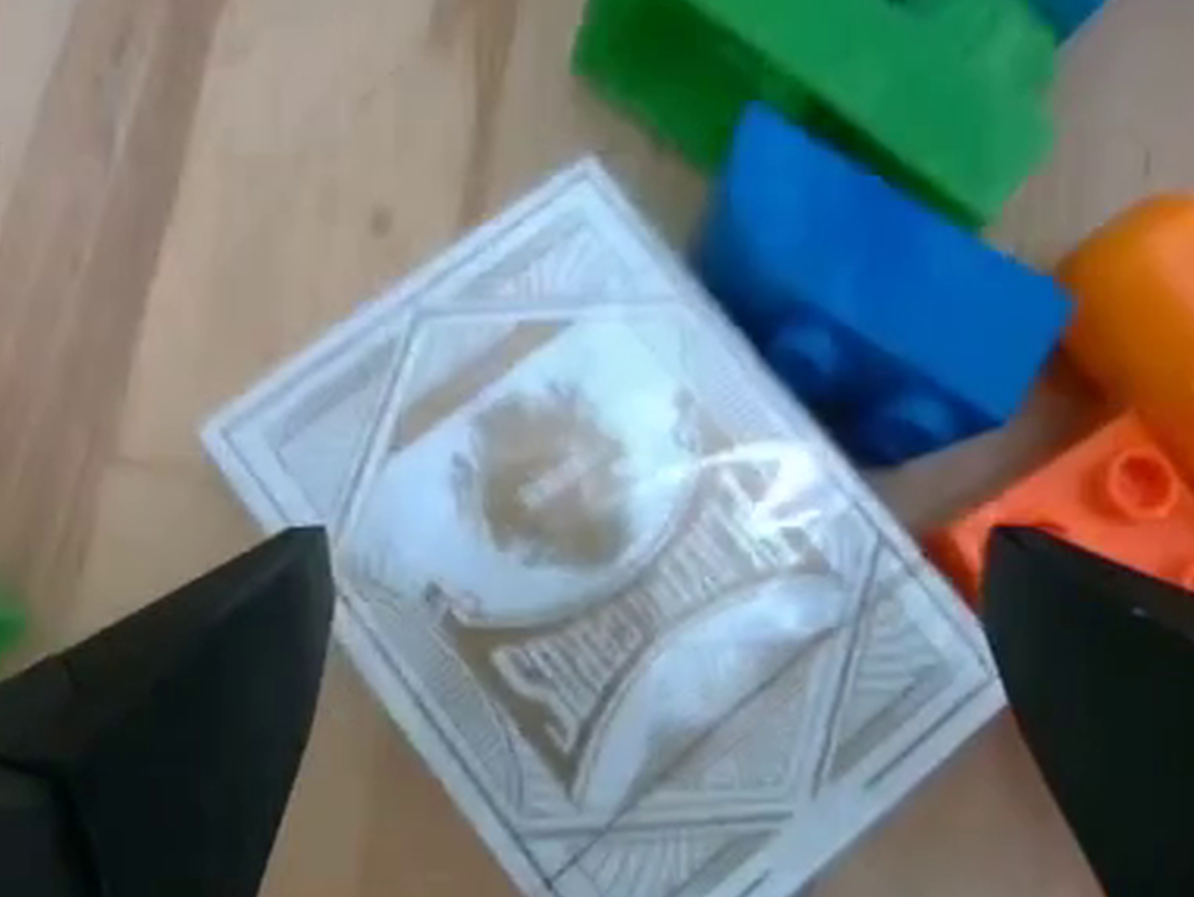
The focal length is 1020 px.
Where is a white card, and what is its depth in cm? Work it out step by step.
Pixel: (665, 650)
Endpoints: (402, 286), (827, 865)
Size in pixels = √((827 - 402)² + (865 - 286)²) = 718 px
Real size ≈ 8.9 cm
Depth = focal length × real size / size in pixels = 1020 × 8.9 / 718 = 12.6 cm
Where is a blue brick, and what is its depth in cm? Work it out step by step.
Pixel: (904, 324)
Endpoints: (709, 222), (1018, 408)
Size in pixels = √((1018 - 709)² + (408 - 222)²) = 361 px
Real size ≈ 4.4 cm
Depth = focal length × real size / size in pixels = 1020 × 4.4 / 361 = 12.4 cm
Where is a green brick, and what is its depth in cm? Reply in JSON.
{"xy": [734, 7], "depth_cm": 13.2}
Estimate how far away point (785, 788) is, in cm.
12.2
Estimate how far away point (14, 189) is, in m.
0.156
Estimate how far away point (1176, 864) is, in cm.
7.6
